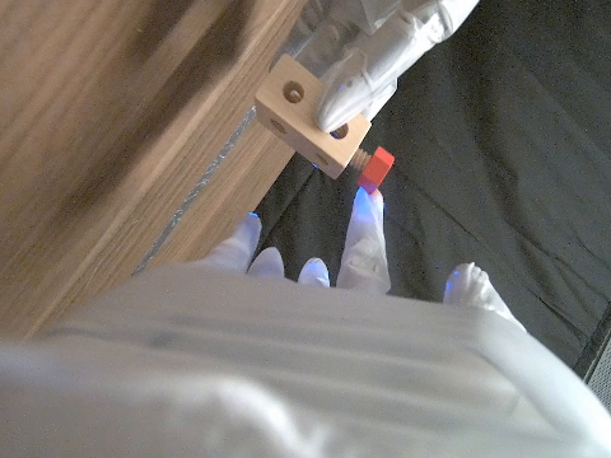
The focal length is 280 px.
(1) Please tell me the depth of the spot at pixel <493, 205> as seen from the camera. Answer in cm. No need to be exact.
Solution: roughly 62 centimetres
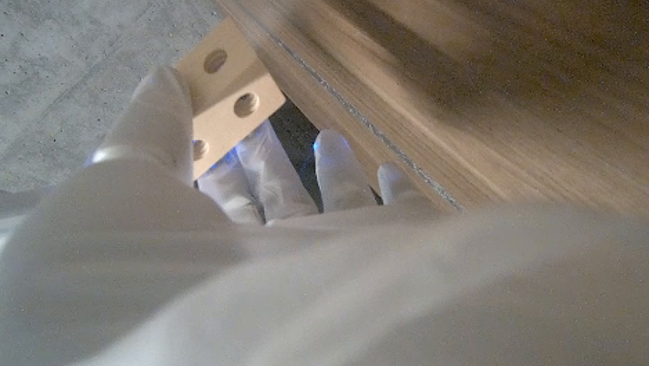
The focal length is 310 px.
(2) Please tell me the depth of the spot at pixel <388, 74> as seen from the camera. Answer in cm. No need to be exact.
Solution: roughly 24 centimetres
